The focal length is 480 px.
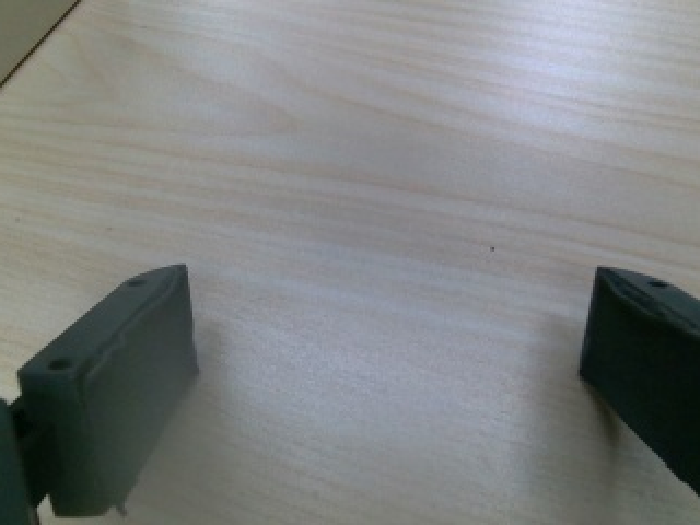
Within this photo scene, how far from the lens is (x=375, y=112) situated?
16.8cm

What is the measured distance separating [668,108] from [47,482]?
202 mm

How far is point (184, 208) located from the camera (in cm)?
15.3

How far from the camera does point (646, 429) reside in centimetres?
8.6

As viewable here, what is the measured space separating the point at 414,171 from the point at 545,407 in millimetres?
81

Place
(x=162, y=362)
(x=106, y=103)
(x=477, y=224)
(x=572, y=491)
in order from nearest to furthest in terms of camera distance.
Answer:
(x=162, y=362) → (x=572, y=491) → (x=477, y=224) → (x=106, y=103)

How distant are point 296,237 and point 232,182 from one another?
0.100ft

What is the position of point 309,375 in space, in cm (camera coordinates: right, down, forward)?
(-1.1, 3.0, 12.9)

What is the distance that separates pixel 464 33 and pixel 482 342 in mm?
123

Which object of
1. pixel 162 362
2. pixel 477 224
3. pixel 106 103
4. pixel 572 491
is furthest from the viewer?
pixel 106 103

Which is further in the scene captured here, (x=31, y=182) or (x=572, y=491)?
(x=31, y=182)

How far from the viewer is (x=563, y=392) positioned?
0.409 ft

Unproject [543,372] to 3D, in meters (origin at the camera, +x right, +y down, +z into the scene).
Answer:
(0.052, 0.030, 0.127)

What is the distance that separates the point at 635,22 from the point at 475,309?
0.456 ft

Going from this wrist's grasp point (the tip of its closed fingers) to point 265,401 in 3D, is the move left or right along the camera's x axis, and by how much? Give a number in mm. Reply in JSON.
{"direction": "left", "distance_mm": 30}

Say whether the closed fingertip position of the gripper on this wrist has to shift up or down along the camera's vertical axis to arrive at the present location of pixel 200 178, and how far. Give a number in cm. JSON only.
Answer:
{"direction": "up", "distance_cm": 3.5}

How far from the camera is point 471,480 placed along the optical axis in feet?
0.381

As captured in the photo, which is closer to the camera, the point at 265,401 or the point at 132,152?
the point at 265,401

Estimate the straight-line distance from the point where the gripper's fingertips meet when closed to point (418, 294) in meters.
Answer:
0.028

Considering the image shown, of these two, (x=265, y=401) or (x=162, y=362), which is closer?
(x=162, y=362)

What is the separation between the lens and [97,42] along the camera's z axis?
0.190m

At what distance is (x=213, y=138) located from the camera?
0.166m

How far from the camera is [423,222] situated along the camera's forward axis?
14.8 cm

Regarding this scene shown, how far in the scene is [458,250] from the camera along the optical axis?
0.469ft

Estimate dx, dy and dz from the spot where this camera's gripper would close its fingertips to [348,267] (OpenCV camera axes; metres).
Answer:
(-0.008, -0.005, 0.029)

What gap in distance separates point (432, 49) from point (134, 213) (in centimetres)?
12.4

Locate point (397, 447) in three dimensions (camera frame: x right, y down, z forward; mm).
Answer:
(12, 47, 120)
